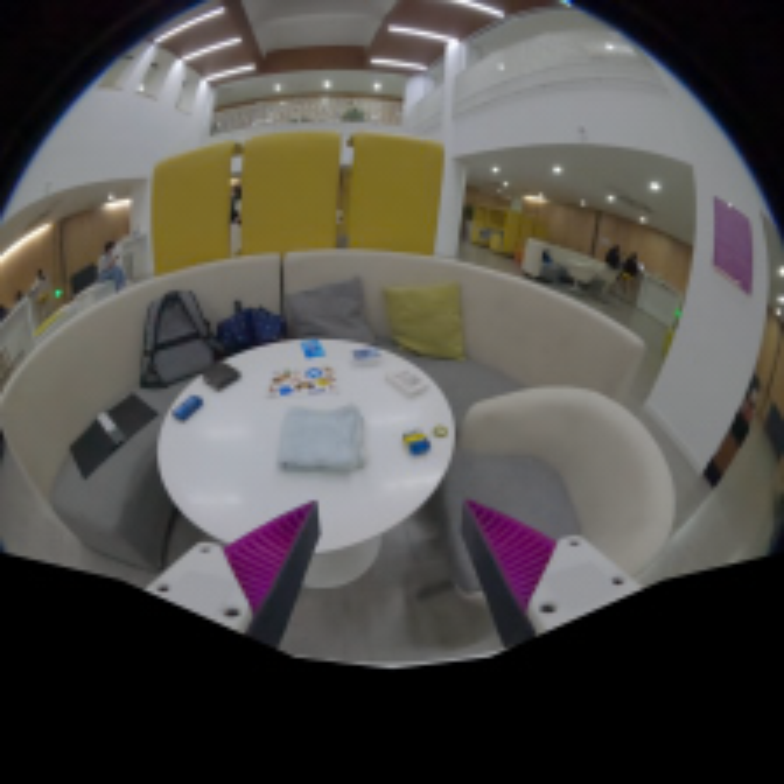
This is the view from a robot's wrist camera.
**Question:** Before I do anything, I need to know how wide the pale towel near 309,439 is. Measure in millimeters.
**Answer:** 190 millimeters.

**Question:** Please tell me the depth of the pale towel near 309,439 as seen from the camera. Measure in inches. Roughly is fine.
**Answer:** 27 inches.

